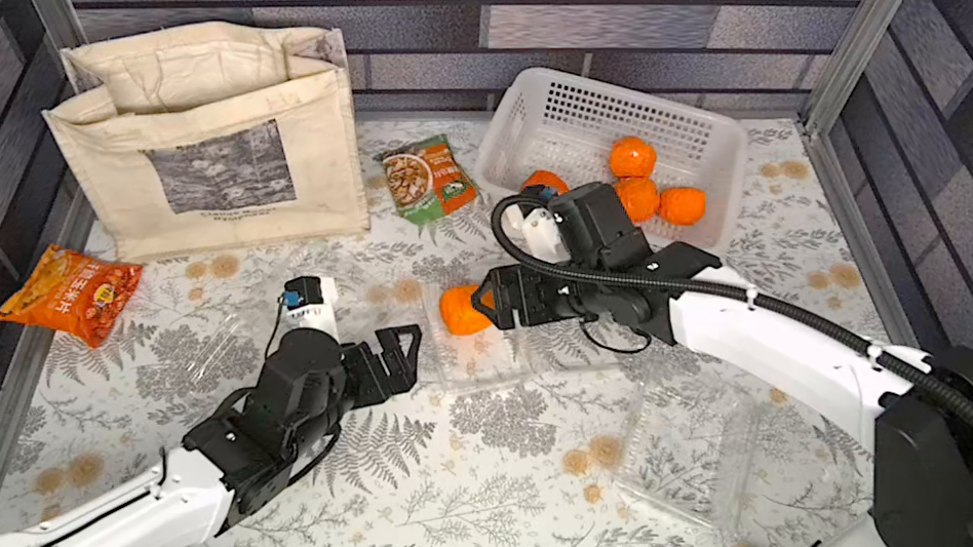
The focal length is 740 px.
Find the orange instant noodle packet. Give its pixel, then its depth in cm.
(81, 295), 97.4 cm
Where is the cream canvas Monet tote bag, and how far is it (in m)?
(186, 138), 0.869 m
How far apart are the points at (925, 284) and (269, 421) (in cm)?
89.6
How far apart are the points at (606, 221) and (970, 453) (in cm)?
30.9
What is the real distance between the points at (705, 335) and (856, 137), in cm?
79.6
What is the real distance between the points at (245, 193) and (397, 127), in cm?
31.6
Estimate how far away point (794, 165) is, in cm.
117.2
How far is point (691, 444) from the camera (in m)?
0.889
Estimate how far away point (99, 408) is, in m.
0.921
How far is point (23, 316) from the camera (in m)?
0.960
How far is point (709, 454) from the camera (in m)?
0.883
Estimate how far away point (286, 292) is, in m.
0.758
